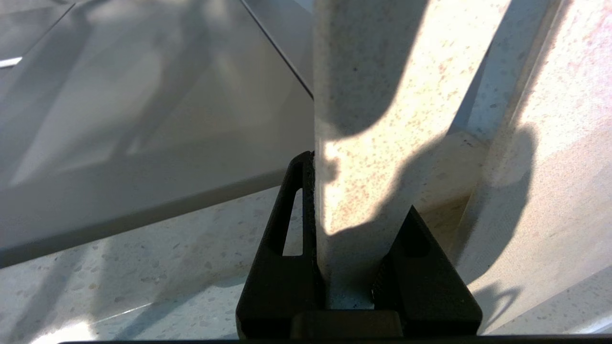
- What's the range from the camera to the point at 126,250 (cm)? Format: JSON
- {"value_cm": 13}
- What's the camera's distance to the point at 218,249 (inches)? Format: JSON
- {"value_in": 5}
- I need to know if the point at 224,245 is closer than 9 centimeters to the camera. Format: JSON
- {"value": false}
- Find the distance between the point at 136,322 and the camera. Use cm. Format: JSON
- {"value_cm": 11}
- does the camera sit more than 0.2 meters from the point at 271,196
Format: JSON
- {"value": false}
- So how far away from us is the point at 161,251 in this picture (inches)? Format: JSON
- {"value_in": 5}
